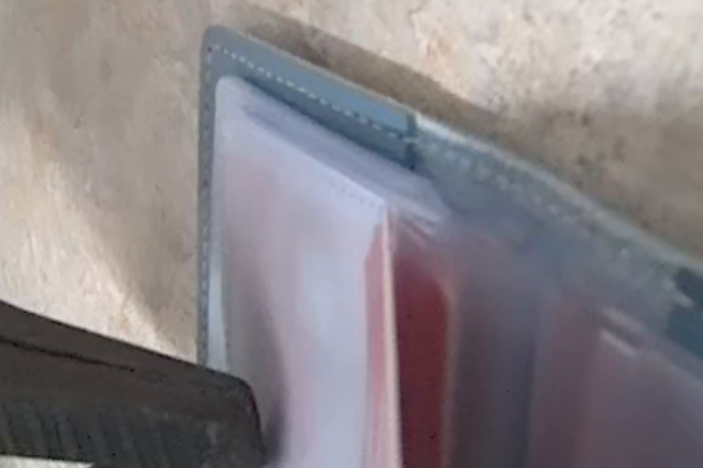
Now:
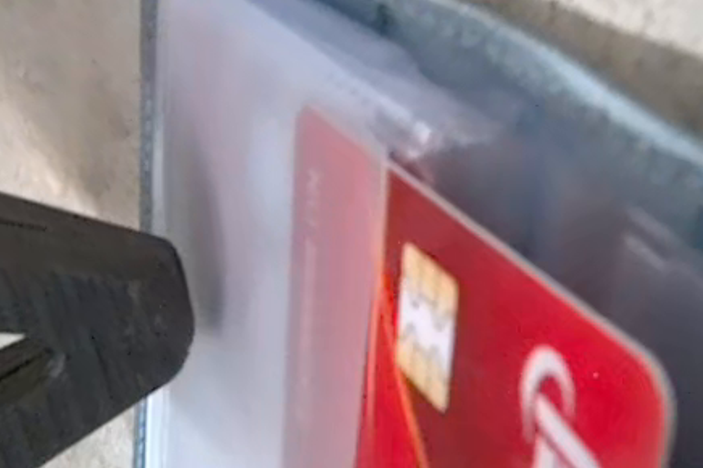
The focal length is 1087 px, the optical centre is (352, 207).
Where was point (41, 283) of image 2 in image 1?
[129, 421]
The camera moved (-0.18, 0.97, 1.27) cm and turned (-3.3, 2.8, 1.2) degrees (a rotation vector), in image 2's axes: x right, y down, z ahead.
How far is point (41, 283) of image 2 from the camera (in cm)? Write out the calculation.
In image 1: (129, 421)
Lens distortion: small, but non-square pixels can throw off triangulation
Estimated depth ≈ 12.1 cm
